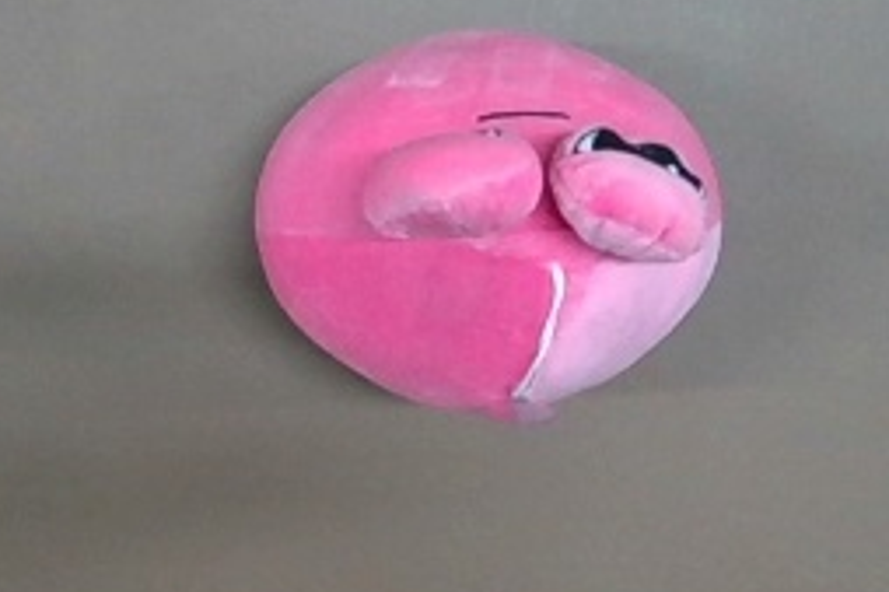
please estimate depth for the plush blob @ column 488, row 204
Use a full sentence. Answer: Seen from the camera, the plush blob @ column 488, row 204 lies at a depth of 43.8 cm.
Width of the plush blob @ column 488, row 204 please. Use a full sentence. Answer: The plush blob @ column 488, row 204 is roughly 16.2 cm across.
